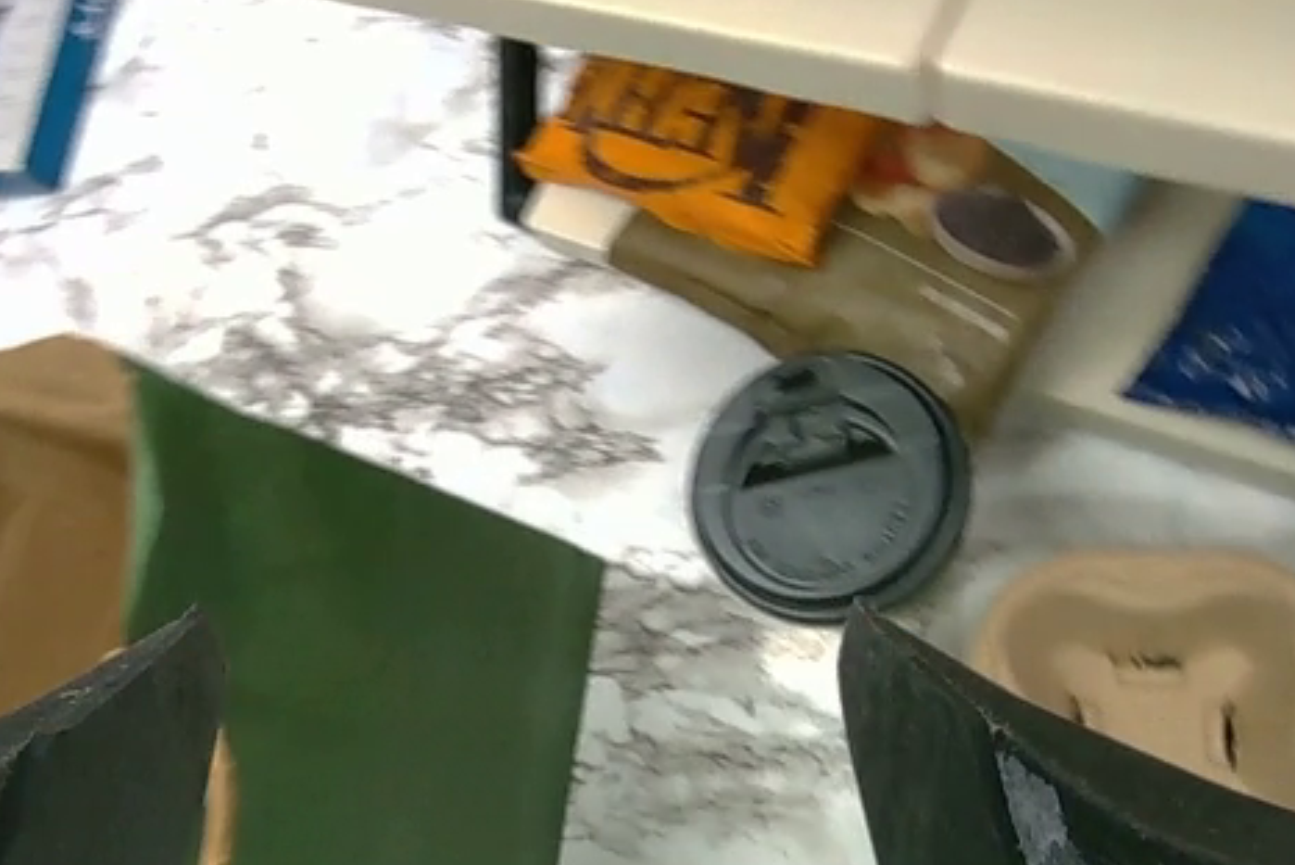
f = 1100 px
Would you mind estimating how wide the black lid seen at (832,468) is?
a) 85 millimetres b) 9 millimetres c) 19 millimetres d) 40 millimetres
a
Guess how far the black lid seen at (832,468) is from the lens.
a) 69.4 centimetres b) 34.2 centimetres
b
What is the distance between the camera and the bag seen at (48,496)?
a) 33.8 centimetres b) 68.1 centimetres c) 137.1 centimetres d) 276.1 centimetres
a
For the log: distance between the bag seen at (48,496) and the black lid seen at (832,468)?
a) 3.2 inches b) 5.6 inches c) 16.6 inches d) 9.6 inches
d
